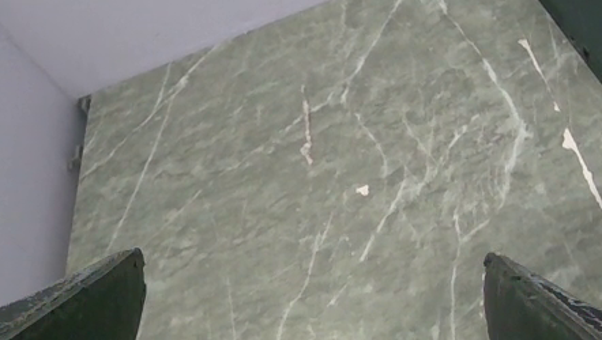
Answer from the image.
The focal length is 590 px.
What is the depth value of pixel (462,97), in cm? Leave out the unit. 53.8
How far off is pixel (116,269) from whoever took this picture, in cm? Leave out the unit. 13.2
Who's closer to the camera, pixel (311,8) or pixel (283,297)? pixel (283,297)
